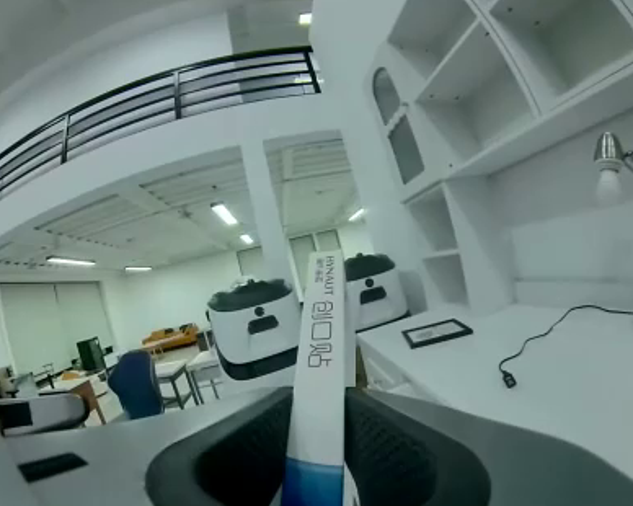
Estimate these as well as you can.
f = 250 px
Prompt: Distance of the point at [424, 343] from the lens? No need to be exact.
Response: About 0.7m

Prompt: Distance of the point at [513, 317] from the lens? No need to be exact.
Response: About 0.7m

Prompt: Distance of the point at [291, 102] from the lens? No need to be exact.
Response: About 2.2m

